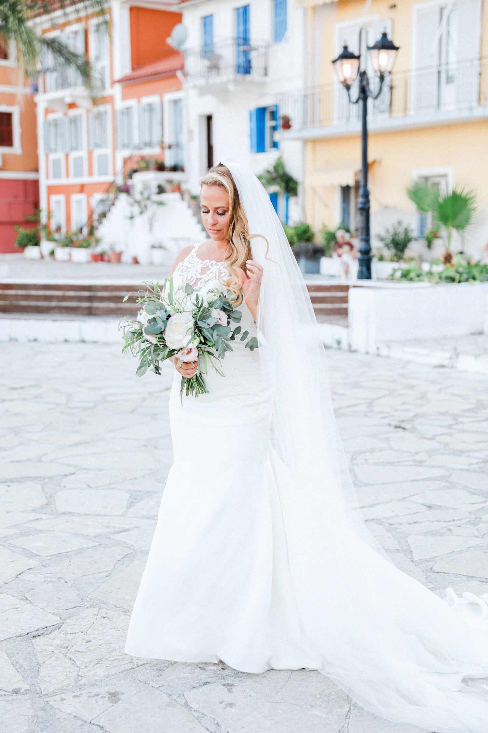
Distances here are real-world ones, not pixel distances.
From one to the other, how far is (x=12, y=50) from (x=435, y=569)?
44.8ft

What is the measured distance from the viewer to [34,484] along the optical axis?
5164 mm

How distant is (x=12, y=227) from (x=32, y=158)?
3.23 m

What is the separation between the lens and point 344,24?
20.7m

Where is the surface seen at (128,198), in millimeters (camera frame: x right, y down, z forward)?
(-3650, -5313, 25859)

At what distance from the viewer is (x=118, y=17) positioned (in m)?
27.1

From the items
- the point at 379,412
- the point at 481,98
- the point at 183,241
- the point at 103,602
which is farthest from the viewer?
the point at 183,241

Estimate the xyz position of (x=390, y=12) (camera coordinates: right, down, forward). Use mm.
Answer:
(3508, -8473, 19547)

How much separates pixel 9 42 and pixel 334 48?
9962 millimetres

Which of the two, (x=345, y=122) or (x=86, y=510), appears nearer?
(x=86, y=510)

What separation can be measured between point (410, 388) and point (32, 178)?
1113 inches

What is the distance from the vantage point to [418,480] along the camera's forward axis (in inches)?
203

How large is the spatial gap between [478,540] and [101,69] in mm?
28012

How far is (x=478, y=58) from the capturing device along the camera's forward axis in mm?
17906

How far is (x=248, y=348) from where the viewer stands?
3.09m

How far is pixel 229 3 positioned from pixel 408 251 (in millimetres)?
9689

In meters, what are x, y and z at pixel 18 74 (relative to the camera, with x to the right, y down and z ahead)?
(-3.91, -5.07, 14.16)

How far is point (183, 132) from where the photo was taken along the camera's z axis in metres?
26.0

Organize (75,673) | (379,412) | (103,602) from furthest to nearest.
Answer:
(379,412)
(103,602)
(75,673)

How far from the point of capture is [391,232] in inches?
797

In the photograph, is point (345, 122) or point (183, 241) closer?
point (345, 122)

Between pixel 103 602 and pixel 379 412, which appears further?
pixel 379 412

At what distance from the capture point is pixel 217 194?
3.02m
